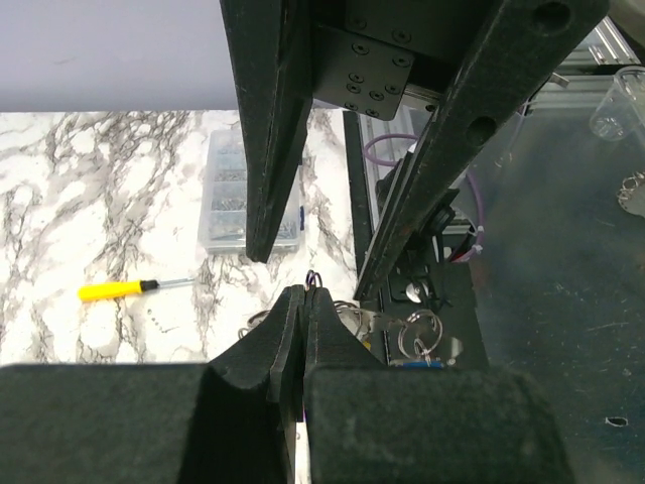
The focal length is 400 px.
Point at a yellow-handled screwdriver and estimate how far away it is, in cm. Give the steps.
Pixel: (111, 289)
Opposite edges: (77, 294), (193, 280)
Size in the image = sqrt((193 - 77)^2 + (294 - 280)^2) = 117 px
Actual size: about 14.5 cm
Distance = focal length * actual size / size in the image = 400 * 14.5 / 117 = 49.6 cm
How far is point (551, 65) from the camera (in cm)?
9.2
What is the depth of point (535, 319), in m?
0.518
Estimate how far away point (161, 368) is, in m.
0.034
